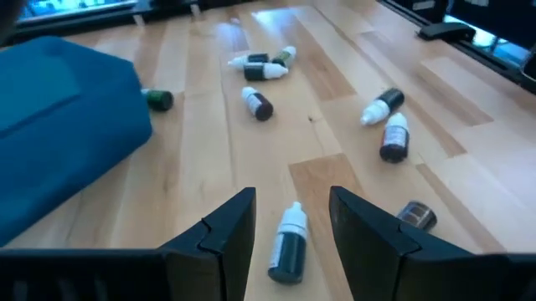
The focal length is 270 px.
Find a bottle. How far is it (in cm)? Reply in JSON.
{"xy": [287, 262], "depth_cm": 14.2}
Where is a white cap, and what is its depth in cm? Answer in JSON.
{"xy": [293, 224], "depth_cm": 15.7}
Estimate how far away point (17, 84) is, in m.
0.29
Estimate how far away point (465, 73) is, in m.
0.28
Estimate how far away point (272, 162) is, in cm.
21.7
